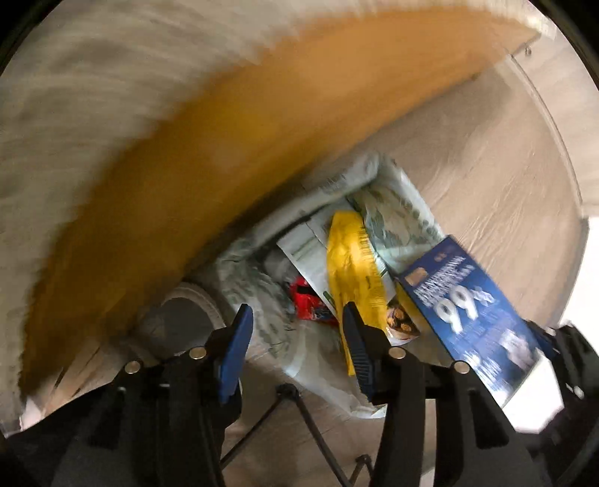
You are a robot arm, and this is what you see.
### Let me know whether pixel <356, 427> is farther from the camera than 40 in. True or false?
False

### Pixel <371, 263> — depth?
Somewhere near 12.4 in.

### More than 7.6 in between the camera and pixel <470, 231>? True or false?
True

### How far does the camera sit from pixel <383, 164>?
Roughly 9.9 in from the viewpoint.

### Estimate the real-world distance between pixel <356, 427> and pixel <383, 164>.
I get 24.2 in.

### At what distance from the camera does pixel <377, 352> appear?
I'd say 3.1 in.

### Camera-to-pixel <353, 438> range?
I'd estimate 18.3 in.

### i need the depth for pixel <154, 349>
About 15.7 in.

